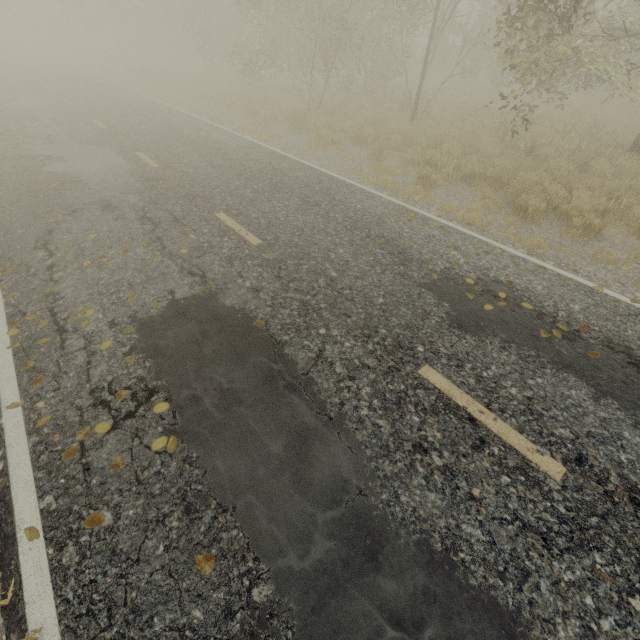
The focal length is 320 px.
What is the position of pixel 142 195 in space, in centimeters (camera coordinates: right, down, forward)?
(-386, -271, 696)

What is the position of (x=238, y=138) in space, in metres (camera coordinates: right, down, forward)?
(-2.77, -6.16, 10.86)

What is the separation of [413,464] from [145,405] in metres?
2.67

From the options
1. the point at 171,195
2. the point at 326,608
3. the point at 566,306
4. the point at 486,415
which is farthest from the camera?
the point at 171,195

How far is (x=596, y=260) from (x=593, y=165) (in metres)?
5.25

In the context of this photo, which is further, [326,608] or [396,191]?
[396,191]

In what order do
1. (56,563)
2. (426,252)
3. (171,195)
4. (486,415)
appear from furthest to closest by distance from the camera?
(171,195) > (426,252) > (486,415) > (56,563)

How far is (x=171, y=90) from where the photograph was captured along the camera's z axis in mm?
18453

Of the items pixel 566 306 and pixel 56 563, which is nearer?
pixel 56 563

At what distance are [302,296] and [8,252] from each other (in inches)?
202

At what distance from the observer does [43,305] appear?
14.4 feet

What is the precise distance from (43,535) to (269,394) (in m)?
2.04

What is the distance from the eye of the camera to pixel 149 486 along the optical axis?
107 inches

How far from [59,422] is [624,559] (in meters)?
4.92

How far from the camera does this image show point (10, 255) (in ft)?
17.4

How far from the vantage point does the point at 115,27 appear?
28.6m

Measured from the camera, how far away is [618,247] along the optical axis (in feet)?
20.7

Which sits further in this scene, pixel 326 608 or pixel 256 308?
pixel 256 308

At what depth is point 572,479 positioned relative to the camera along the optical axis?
275 cm

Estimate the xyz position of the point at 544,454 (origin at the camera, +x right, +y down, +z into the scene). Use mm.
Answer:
(2039, 1222, 2906)

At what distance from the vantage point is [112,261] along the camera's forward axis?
16.8ft

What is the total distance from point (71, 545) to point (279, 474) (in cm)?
162

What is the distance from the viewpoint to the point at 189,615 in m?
2.13
